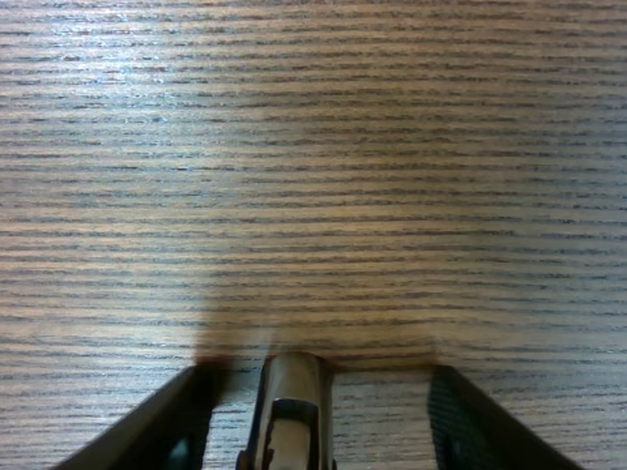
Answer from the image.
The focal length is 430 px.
Operator: Depth of the spot at (x=421, y=385) from the viewer?
Robot: 4 in
Operator: What's the z-distance of the spot at (x=230, y=145) from the camera?
Robot: 3 in
Operator: what is distance of the spot at (x=625, y=250) to the camera
Robot: 3 in
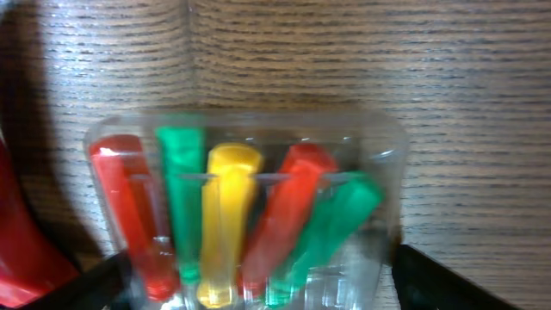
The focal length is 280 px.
Operator: Depth of the spot at (x=271, y=73) from the viewer?
Robot: 3 in
Operator: What's the z-distance of the spot at (x=51, y=83) from the camera?
Robot: 3 in
Operator: what is distance of the spot at (x=47, y=242) to the camera
Robot: 4 in
